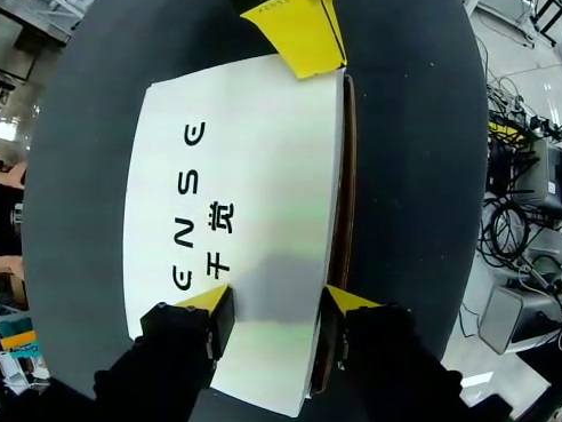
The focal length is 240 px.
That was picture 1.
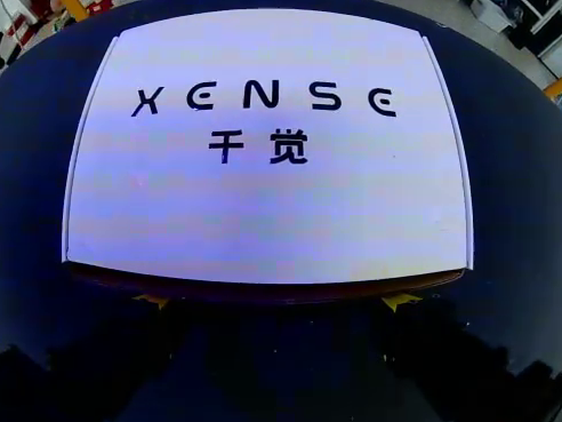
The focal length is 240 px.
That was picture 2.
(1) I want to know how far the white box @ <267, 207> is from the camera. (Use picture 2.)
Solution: 3.2 inches
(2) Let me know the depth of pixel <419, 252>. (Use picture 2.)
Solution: 3.3 inches
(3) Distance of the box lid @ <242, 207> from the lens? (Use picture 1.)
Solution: 4.1 inches
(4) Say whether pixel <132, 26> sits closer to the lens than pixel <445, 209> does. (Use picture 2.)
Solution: no
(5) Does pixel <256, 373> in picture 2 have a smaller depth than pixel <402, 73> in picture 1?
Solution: yes
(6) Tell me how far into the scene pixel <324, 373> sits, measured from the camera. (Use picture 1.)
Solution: 4.2 inches
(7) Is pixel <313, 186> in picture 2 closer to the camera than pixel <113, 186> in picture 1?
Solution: yes
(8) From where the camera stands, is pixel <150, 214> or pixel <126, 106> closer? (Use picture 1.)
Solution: pixel <150, 214>
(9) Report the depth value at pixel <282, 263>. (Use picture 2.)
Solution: 3.2 inches
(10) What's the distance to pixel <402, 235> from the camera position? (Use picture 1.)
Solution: 5.7 inches
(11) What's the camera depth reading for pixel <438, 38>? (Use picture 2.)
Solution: 5.8 inches
